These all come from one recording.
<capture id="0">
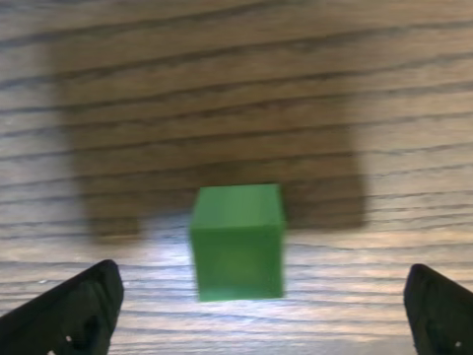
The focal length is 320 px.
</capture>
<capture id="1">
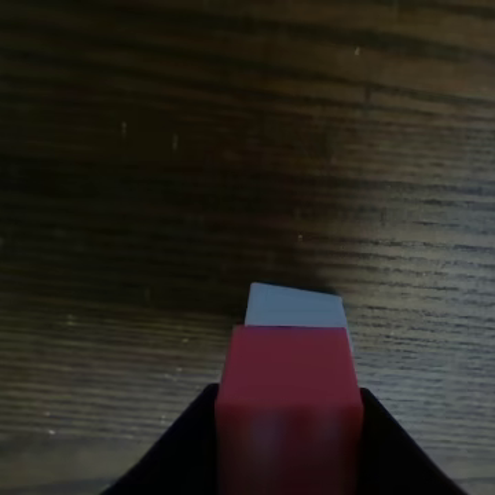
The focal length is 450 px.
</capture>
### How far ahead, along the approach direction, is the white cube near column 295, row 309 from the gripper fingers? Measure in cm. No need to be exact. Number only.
3

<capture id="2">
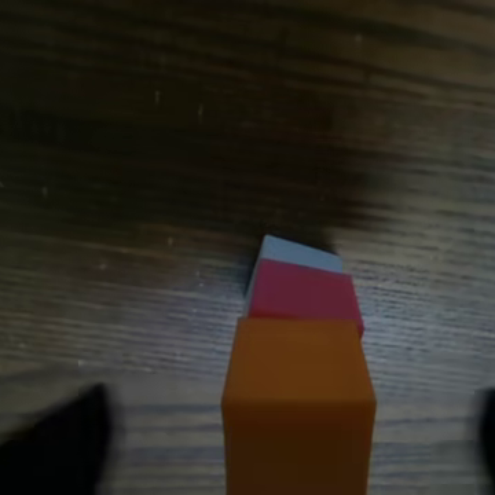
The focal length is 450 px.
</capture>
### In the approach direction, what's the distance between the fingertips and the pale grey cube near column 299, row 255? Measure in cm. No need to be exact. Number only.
5

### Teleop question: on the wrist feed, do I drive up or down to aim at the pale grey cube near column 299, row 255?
up

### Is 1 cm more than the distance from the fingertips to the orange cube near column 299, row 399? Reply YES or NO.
NO

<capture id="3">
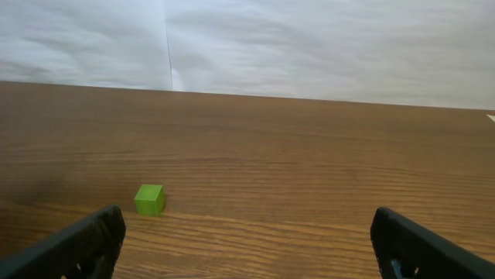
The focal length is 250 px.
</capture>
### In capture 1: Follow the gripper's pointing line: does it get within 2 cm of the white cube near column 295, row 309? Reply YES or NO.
YES

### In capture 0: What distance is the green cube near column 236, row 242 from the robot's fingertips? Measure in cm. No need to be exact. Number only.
2

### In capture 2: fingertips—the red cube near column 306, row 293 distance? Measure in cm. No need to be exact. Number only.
3

